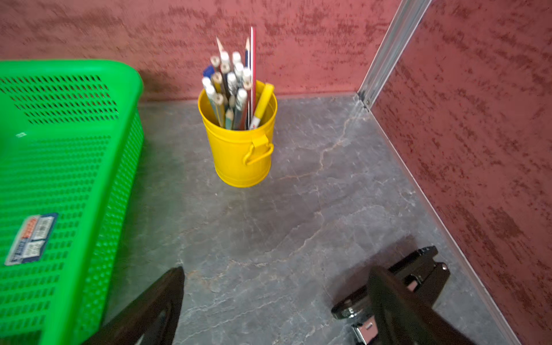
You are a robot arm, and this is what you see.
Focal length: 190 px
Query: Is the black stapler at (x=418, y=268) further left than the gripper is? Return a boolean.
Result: False
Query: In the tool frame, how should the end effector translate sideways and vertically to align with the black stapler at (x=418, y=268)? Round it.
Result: Right 17 cm and down 11 cm.
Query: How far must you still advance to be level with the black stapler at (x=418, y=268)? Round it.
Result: 10 cm.
